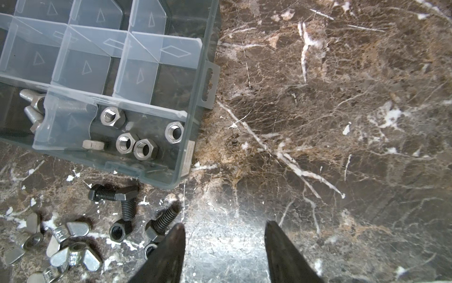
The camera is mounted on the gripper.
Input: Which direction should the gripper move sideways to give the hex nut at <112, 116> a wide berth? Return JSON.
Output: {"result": "right"}
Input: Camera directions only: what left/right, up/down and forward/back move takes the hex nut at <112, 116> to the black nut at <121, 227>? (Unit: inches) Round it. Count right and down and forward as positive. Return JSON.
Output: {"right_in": 1, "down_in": 5, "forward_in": -1}
